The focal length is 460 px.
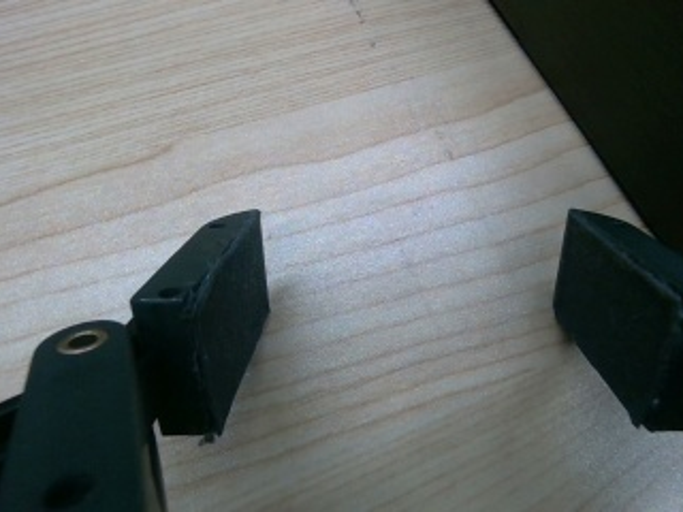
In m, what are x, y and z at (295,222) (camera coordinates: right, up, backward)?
(-0.011, 0.008, -0.115)

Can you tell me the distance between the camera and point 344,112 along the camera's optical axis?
0.424ft

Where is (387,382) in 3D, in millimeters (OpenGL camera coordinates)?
(10, -27, -97)

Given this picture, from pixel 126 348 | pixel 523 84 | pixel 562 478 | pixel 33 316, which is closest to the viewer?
pixel 126 348

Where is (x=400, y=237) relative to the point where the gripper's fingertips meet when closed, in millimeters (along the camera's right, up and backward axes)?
(0, 0, -4)

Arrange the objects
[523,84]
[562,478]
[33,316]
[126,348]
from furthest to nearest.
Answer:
[523,84] → [33,316] → [562,478] → [126,348]

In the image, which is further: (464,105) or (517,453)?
(464,105)

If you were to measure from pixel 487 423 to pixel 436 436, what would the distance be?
0.035 ft

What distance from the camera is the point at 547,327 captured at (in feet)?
0.33

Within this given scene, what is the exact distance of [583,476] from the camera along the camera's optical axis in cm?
8.6

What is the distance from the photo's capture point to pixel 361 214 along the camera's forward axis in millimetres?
115

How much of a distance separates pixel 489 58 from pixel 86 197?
0.12m

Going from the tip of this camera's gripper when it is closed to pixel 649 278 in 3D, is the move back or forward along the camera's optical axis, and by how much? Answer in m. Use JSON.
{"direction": "back", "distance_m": 0.042}

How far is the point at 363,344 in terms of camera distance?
10.1 cm

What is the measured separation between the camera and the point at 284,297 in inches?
4.20

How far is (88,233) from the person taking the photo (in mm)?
118

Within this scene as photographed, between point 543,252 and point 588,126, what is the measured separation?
3.8cm

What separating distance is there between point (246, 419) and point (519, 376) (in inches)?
2.26

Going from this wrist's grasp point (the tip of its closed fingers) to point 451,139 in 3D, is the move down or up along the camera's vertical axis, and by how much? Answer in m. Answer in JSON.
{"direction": "up", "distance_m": 0.027}

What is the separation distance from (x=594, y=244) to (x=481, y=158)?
49 mm

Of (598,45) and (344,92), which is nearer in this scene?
(598,45)

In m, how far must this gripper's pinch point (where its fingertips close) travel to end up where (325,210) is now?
0.02

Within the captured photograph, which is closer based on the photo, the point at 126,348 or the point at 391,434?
the point at 126,348

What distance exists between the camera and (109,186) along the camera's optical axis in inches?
4.86

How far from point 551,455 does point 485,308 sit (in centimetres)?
3.2

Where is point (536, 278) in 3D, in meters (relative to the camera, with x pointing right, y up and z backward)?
(0.045, -0.005, -0.104)

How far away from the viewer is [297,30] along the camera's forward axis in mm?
145
